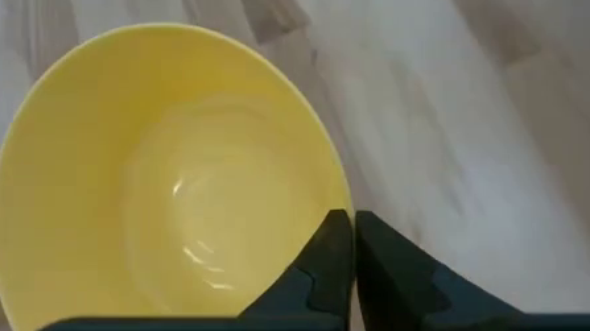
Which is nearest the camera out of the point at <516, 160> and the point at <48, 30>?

the point at <516, 160>

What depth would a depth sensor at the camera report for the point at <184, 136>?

0.167 meters

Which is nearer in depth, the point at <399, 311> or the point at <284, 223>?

the point at <399, 311>

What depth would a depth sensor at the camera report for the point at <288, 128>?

0.149 meters

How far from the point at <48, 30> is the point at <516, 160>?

0.361 meters

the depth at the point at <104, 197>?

0.166 meters

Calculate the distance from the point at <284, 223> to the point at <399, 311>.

0.093 meters

